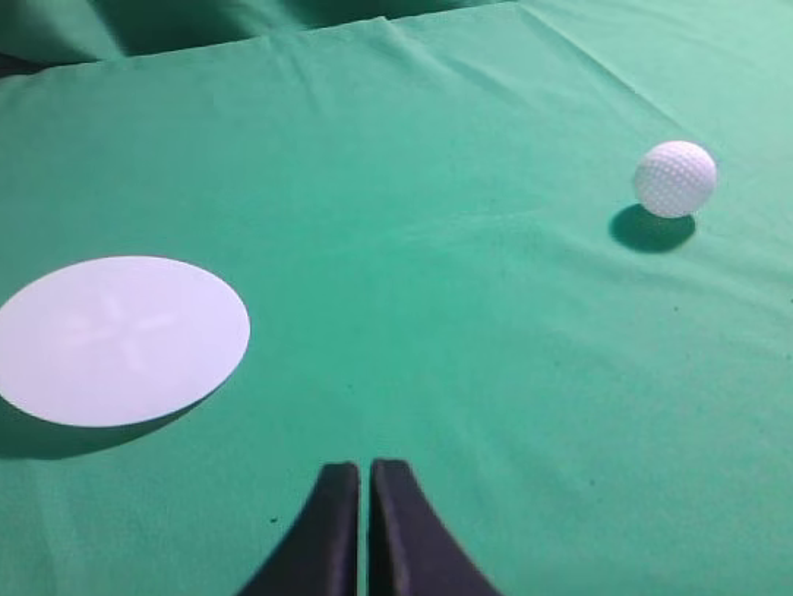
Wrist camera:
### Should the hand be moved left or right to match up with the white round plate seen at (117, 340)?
It's left for the white round plate seen at (117, 340).

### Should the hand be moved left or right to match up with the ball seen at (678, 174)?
It's right for the ball seen at (678, 174).

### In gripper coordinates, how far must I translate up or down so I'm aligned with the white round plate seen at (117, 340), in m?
The TCP, moving up or down in gripper coordinates to center on the white round plate seen at (117, 340), needs to go 0.054 m down.

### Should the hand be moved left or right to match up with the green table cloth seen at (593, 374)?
It's right for the green table cloth seen at (593, 374).

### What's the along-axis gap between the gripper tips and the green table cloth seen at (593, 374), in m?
It's 0.180 m.

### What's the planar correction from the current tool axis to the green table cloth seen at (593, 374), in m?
To line the gripper up with the green table cloth seen at (593, 374) in its own frame, it should move 0.099 m right and 0.057 m down.

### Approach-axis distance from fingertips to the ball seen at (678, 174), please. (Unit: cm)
Approx. 27.0 cm.

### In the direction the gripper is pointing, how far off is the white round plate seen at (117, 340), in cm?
The white round plate seen at (117, 340): 20.9 cm.

